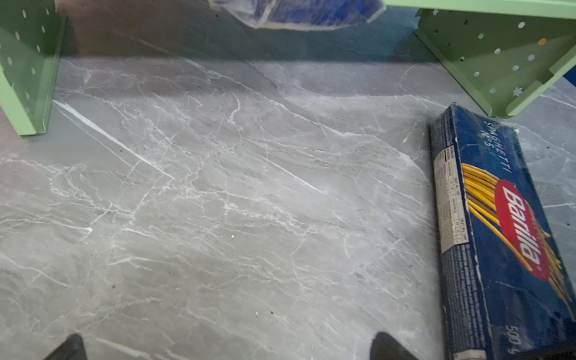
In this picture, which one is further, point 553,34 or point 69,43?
point 553,34

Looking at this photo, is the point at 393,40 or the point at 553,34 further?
the point at 393,40

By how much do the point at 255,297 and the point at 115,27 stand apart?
1.016ft

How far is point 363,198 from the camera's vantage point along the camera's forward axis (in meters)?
0.27

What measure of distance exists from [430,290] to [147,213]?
21.9 centimetres

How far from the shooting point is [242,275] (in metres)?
0.20

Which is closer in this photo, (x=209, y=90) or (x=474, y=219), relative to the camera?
(x=474, y=219)

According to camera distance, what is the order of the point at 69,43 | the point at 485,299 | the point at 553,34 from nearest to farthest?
the point at 485,299
the point at 69,43
the point at 553,34

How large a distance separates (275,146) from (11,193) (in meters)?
0.21

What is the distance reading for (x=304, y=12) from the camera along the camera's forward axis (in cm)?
13.1

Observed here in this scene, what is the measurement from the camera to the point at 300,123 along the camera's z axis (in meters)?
0.30

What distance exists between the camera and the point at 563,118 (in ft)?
1.51

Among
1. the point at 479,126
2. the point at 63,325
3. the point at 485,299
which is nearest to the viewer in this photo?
the point at 63,325

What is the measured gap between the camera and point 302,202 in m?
0.25

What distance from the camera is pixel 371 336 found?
209mm

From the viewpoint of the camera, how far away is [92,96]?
0.24 m

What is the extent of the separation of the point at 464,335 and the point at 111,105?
31.2 cm

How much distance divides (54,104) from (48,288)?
0.15m

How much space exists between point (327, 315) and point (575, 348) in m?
0.11

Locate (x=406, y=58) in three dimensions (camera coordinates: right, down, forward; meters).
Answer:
(0.155, -0.154, 0.442)

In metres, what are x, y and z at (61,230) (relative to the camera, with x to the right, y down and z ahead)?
(-0.153, 0.032, 0.172)

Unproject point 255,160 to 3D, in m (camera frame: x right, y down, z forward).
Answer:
(-0.031, -0.016, 0.259)

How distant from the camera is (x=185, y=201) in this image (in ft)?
0.70
